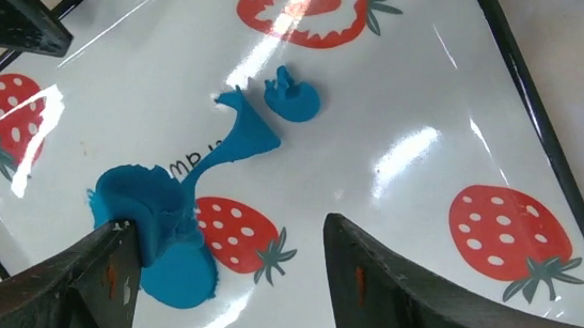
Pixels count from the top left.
**Question:** If a hook dragged the smooth round blue dumpling wrapper at (180, 276) horizontally until it lined up with the picture's centre, would it move left or right?
**Answer:** right

**Question:** If this photo were flipped left to right, which half would the smooth round blue dumpling wrapper at (180, 276) appear in, right or left?
**Answer:** right

